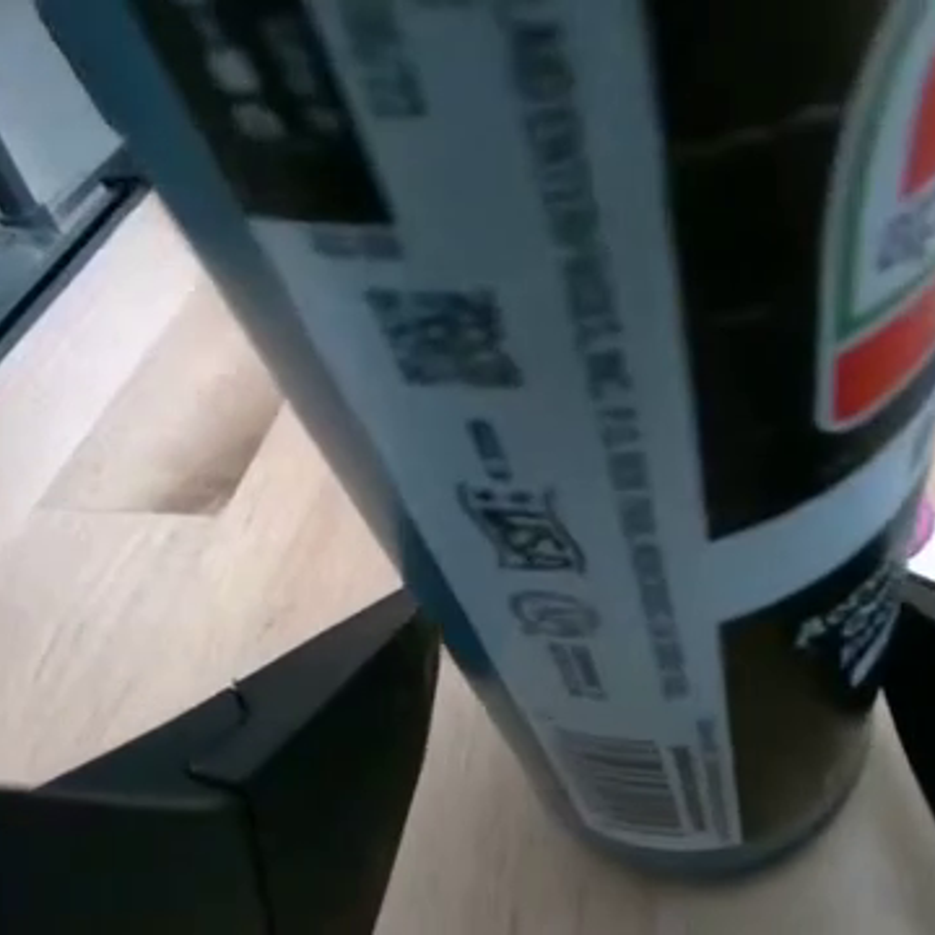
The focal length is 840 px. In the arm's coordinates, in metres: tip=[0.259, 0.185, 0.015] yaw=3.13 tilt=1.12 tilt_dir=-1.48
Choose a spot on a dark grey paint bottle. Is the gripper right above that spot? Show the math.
Dark grey paint bottle: at (596, 393)
Spot straight below the gripper: (683, 726)
Error right in the image ≈ 0.005 m (measured in the arm's xy plane; from this camera angle, the point appears left of the landing spot)
Error up in the image ≈ -0.024 m (measured in the arm's xy plane; from this camera angle, the point appears above the landing spot)
Image right, in the arm's axes = (cos(yaw), sin(yaw)) = (cos(3.13), sin(3.13)) = (-1.000, 0.012)
Image up, in the arm's axes = (-sin(yaw), cos(yaw)) = (-0.012, -1.000)
Move = error right × image right + error up × image up = 0.005 × (-1.000, 0.012) + (-0.024) × (-0.012, -1.000) = (-0.005, 0.024) m
Target = tip + move = (0.259, 0.185) + (-0.005, 0.024) = (0.254, 0.209) m
Distance to move = √((-0.005)² + 0.024²) = 0.025 m
Lined up (within 0.02 m)? 0.025 ≥ 0.02, so no
